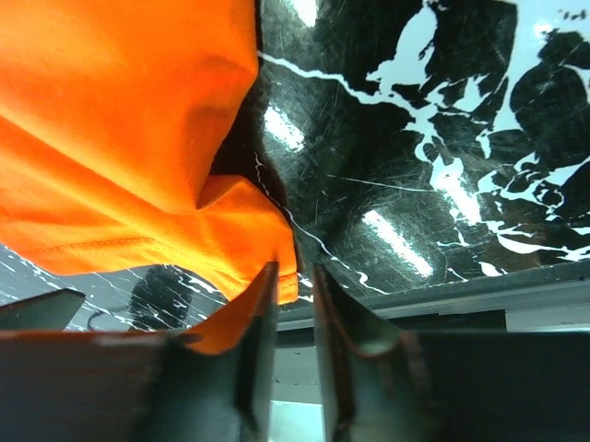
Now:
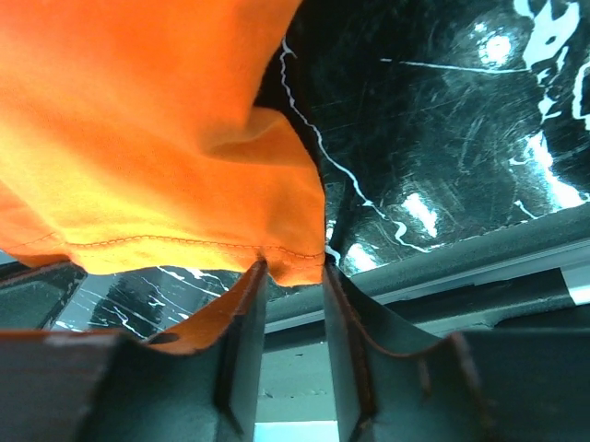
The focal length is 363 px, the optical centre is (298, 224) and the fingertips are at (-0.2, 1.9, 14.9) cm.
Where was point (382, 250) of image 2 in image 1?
[351, 289]
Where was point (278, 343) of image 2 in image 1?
[281, 342]
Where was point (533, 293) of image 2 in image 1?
[480, 328]
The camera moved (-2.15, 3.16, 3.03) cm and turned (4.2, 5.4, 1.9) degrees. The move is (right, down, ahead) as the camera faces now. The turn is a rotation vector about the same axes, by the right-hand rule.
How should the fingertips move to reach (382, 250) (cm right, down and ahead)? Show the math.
Same point in image 1: (351, 289)
Lens distortion: small
Without the rotation = (351, 289) rotated by (-4.2, -5.4, -1.9) degrees = (320, 315)
Disparity in y = 315 - 250 = 65 px
Pixels from centre = 315 - 224 = 91 px
Depth = (focal length * move down - pixels from centre * move ahead) / disparity = (363 * 3.16 - 91 * 3.03) / 65 = (1147.08 - 275.73) / 65 = 871.35 / 65 = 13.4 cm
Right of the camera = (x - centre x) * depth / focal length = (382 - 298) * 13.4 / 363 = 3.1 cm
Down from the camera = (y - centre y) * depth / focal length = (250 - 224) * 13.4 / 363 = 1.0 cm
Offset = (right, down, depth) - fingertips = (3.1, 1.0, 13.4) - (-0.2, 1.9, 14.9) = (3.3, -0.9, -1.5) cm
Between the fingers? maybe
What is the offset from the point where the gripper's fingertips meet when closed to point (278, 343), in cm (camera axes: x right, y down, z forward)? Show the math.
Same point in image 1: (281, 342)
Lens distortion: small
Without the rotation = (281, 342) rotated by (-4.2, -5.4, -1.9) degrees = (250, 374)
Disparity in y = 374 - 343 = 31 px
Pixels from centre = 374 - 224 = 150 px
Depth = (focal length * move down - pixels from centre * move ahead) / disparity = (363 * 3.16 - 150 * 3.03) / 31 = (1147.08 - 454.5) / 31 = 692.58 / 31 = 22.3 cm
Right of the camera = (x - centre x) * depth / focal length = (278 - 298) * 22.3 / 363 = -1.2 cm
Down from the camera = (y - centre y) * depth / focal length = (343 - 224) * 22.3 / 363 = 7.3 cm
Offset = (right, down, depth) - fingertips = (-1.2, 7.3, 22.3) - (-0.2, 1.9, 14.9) = (-1.0, 5.4, 7.4) cm
Between the fingers? no
